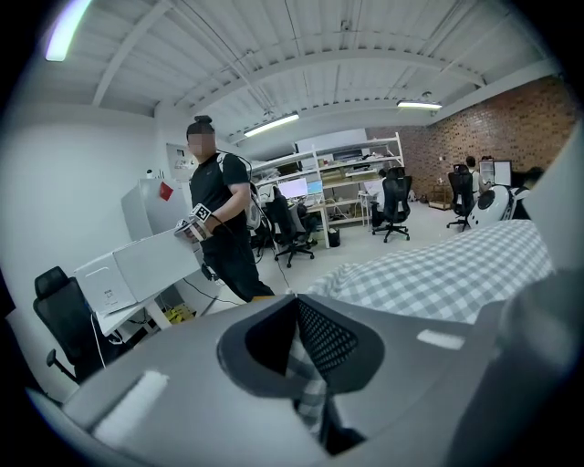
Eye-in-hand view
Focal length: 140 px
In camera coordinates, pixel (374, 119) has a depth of 2.53 m.
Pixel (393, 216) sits 1.72 m from the camera.
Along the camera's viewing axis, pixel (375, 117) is 2.49 m out.
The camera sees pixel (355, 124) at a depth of 2.72 m.
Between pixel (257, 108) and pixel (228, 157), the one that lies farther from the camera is pixel (257, 108).
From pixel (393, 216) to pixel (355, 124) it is 2.60 m.
